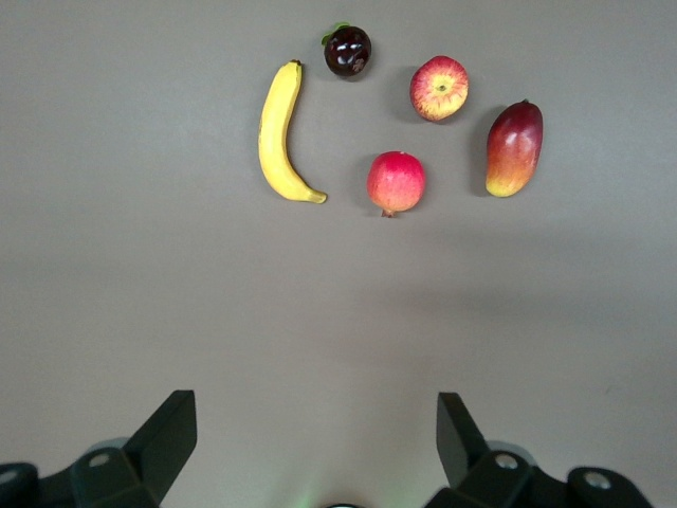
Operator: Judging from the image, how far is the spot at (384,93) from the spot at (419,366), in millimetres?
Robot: Best guess: 409 millimetres.
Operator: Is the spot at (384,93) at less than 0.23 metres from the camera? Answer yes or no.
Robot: no
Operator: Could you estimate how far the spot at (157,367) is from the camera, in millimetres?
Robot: Depth: 674 millimetres.
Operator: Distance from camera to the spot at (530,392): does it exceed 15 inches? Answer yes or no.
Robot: yes
